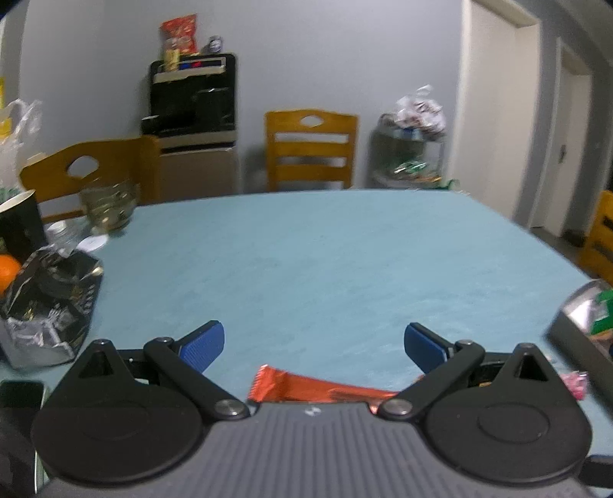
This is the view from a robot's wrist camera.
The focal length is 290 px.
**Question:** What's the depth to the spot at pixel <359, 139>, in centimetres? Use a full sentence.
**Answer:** From the look of it, the spot at pixel <359, 139> is 148.5 centimetres from the camera.

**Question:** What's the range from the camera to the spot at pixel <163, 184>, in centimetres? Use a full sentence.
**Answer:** The spot at pixel <163, 184> is at a depth of 99.2 centimetres.

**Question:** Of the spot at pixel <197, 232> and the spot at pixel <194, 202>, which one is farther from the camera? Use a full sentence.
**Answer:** Of the spot at pixel <194, 202> and the spot at pixel <197, 232>, the camera is farther from the spot at pixel <194, 202>.

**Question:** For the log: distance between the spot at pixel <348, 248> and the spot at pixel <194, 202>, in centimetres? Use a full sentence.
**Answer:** The spot at pixel <348, 248> and the spot at pixel <194, 202> are 33.4 centimetres apart.

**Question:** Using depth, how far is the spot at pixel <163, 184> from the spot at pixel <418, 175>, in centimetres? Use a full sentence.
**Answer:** The spot at pixel <163, 184> and the spot at pixel <418, 175> are 127.7 centimetres apart.

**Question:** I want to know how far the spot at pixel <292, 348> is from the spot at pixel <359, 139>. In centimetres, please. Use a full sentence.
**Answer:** As the crow flies, the spot at pixel <292, 348> to the spot at pixel <359, 139> is 145.4 centimetres.

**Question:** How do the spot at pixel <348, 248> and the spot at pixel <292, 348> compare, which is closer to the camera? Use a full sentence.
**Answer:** Between the spot at pixel <292, 348> and the spot at pixel <348, 248>, the nearer to the camera turns out to be the spot at pixel <292, 348>.

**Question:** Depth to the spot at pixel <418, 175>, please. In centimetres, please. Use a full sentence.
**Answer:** The depth of the spot at pixel <418, 175> is 145.6 centimetres.

